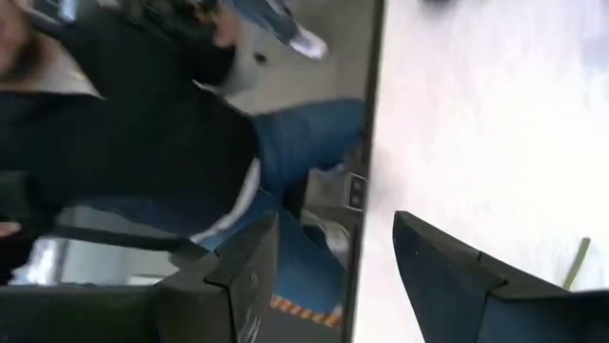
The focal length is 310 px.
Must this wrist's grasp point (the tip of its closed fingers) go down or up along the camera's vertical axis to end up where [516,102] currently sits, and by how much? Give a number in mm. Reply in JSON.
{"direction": "up", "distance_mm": 94}

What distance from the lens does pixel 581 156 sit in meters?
0.282

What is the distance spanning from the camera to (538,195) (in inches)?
11.71

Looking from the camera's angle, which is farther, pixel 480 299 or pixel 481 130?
pixel 481 130

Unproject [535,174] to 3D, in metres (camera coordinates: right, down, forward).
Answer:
(0.225, 0.001, 0.302)

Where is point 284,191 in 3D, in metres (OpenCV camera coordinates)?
(-0.045, 0.032, 0.577)

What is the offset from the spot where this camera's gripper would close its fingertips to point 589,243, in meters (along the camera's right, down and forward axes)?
(0.236, 0.043, 0.159)

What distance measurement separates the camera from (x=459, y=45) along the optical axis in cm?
37.0

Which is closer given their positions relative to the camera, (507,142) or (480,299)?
(480,299)

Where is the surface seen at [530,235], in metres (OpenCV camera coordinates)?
(0.215, 0.060, 0.295)

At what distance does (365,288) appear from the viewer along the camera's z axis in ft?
1.274

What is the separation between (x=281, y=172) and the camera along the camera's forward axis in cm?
57.0

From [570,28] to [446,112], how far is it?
0.448 ft

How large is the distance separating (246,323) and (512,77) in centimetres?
37.5

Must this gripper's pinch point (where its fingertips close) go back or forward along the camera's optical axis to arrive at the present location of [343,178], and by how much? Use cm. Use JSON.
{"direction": "forward", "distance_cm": 26.8}

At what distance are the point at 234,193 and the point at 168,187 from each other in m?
0.108

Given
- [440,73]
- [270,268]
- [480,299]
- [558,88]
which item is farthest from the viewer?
[440,73]

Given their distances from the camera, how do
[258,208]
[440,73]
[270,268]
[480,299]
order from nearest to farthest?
[480,299] < [270,268] < [440,73] < [258,208]

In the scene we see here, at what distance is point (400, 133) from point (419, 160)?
4.4cm

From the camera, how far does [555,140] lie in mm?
297

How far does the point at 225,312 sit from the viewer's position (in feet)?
0.195

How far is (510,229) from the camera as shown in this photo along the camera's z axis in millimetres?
306

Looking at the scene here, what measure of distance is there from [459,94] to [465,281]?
0.348 meters

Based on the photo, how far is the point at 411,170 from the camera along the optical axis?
381 millimetres

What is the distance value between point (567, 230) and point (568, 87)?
0.139m

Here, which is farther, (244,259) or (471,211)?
(471,211)

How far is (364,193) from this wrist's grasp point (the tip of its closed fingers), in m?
0.291
